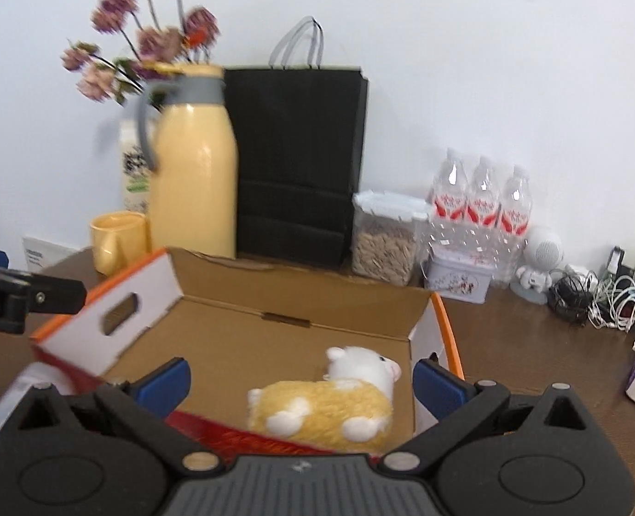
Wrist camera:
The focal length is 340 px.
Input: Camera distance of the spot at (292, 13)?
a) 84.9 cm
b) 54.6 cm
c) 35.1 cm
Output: b
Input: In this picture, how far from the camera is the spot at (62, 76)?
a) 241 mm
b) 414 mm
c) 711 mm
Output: c
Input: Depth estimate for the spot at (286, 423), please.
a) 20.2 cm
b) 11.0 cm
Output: a
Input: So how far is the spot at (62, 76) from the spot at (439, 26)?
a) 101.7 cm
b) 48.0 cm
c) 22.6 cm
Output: a
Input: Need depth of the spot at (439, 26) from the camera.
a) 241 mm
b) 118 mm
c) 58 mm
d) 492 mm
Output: d
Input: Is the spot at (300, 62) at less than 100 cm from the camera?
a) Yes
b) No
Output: a
